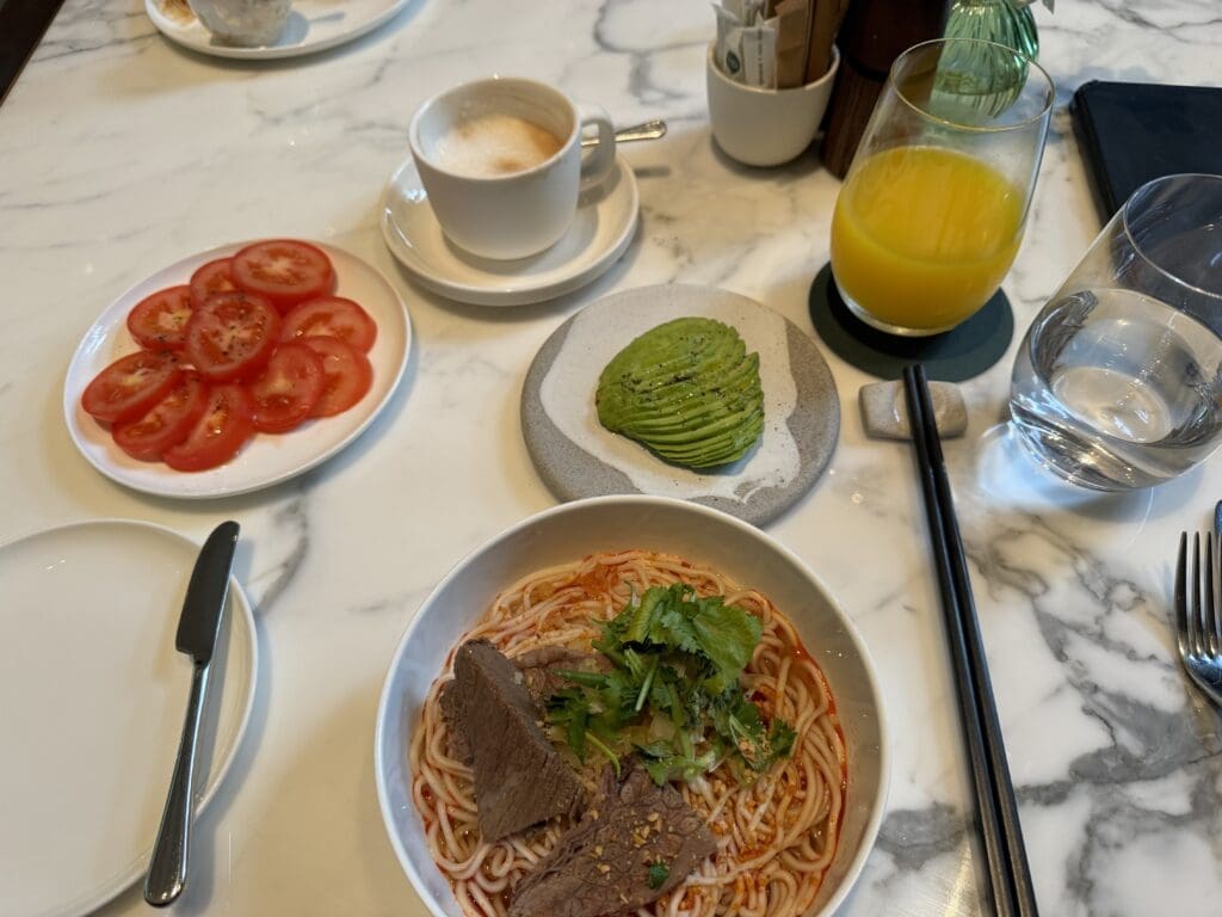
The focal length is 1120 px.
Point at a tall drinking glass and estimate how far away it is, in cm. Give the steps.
Pixel: (940, 186)
Edges: (884, 330), (993, 44)
Size in pixels = sqrt((993 - 884)^2 + (330 - 44)^2) = 306 px
Actual size ≈ 14.2 cm
Distance = focal length * actual size / size in pixels = 1120 * 14.2 / 306 = 52.0 cm
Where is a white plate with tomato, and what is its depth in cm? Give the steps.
Pixel: (238, 368)
Edges: (68, 429), (406, 309)
Size in pixels = sqrt((406 - 68)^2 + (429 - 309)^2) = 359 px
Actual size ≈ 17.7 cm
Distance = focal length * actual size / size in pixels = 1120 * 17.7 / 359 = 55.2 cm
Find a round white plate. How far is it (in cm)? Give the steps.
Pixel: (261, 448)
Edges: (68, 430), (408, 350)
Size in pixels = sqrt((408 - 68)^2 + (430 - 350)^2) = 349 px
Actual size ≈ 17.0 cm
Distance = focal length * actual size / size in pixels = 1120 * 17.0 / 349 = 54.6 cm
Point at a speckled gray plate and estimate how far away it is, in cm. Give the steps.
Pixel: (642, 469)
Edges: (522, 394), (837, 418)
Size in pixels = sqrt((837 - 522)^2 + (418 - 394)^2) = 316 px
Actual size ≈ 15.1 cm
Distance = focal length * actual size / size in pixels = 1120 * 15.1 / 316 = 53.5 cm
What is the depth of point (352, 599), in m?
0.499
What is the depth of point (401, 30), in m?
0.761
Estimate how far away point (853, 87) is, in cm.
60.3
